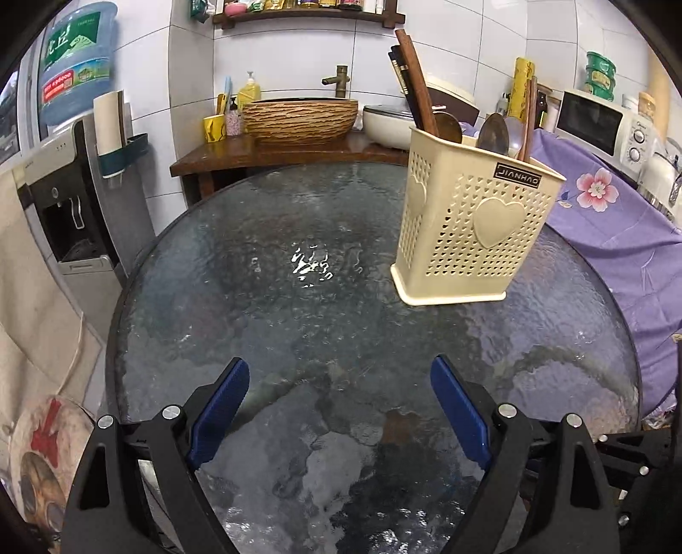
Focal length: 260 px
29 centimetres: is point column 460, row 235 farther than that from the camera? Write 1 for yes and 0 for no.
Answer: 0
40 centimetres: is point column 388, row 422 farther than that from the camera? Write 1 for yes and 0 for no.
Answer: 0
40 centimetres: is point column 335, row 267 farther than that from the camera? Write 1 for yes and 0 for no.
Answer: 0
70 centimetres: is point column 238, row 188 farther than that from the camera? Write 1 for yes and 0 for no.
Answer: 0
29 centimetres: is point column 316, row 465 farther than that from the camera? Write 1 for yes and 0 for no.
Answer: 0
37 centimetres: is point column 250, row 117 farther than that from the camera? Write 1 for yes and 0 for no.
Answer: 1
